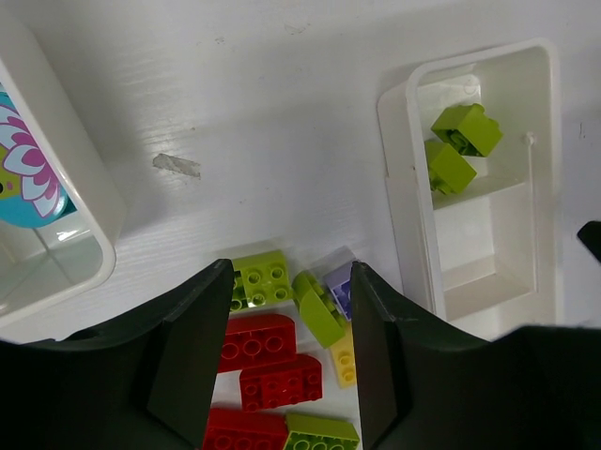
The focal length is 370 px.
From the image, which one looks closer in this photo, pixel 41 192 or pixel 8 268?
pixel 41 192

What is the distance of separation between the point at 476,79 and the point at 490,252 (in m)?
0.14

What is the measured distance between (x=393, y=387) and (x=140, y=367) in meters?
0.05

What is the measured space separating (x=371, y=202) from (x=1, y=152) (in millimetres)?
220

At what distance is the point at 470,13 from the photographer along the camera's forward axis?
0.26 meters

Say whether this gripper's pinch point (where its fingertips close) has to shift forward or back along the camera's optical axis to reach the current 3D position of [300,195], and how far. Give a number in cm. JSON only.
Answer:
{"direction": "forward", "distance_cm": 11.4}

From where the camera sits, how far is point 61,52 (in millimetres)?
210

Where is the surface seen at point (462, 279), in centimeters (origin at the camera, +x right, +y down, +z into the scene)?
(13.6, 4.3, 30.8)

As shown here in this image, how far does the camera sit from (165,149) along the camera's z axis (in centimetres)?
23.6

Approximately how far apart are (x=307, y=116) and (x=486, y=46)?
0.14 meters

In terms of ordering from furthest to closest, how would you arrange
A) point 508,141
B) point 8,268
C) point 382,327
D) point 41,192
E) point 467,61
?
point 508,141 → point 8,268 → point 467,61 → point 41,192 → point 382,327

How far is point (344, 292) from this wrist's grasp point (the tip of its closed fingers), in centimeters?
12.7

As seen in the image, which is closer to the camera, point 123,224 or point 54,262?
point 54,262

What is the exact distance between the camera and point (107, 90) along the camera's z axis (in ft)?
0.72

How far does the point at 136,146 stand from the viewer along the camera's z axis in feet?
0.76

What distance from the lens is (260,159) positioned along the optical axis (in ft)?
0.82

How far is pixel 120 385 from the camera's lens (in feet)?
0.21

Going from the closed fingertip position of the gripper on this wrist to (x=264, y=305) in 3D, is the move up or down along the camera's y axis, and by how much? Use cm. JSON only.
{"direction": "down", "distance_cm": 3.7}

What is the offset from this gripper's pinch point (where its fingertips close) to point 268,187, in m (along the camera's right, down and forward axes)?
(-0.016, -0.045, 0.107)

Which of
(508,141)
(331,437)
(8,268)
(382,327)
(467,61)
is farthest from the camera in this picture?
(331,437)

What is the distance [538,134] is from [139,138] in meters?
0.25

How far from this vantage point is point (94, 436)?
2.43 inches

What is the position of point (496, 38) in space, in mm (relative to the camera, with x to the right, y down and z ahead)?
(142, -137, 264)

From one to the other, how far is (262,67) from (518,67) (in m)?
0.16

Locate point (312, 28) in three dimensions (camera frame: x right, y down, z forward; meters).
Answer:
(0.008, -0.129, 0.236)

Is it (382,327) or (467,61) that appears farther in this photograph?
(467,61)

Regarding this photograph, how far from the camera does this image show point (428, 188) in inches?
8.50
